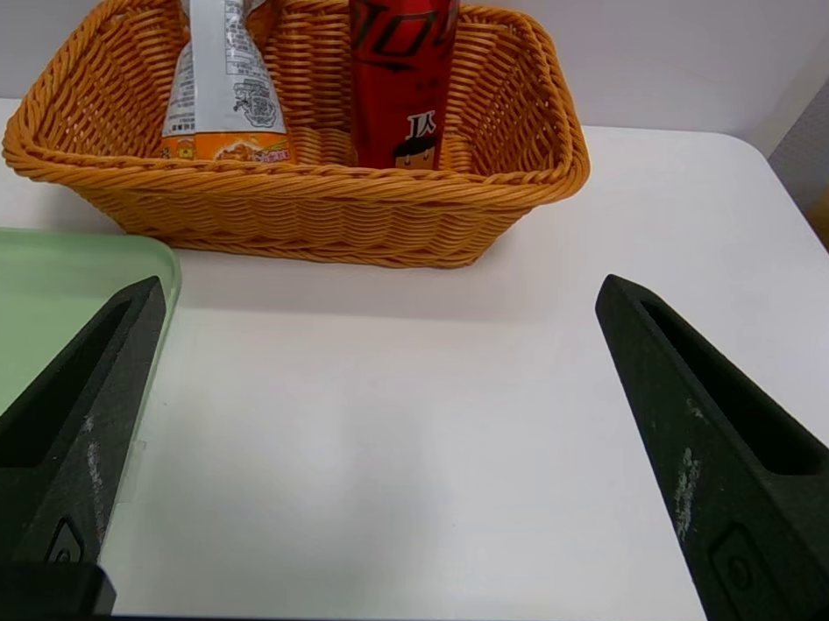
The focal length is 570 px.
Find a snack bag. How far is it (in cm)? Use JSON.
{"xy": [405, 29], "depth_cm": 27.8}
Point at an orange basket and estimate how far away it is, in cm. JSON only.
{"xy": [319, 208], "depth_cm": 29.0}
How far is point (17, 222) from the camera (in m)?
0.372
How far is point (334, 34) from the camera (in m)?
0.387
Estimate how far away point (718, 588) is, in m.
0.083
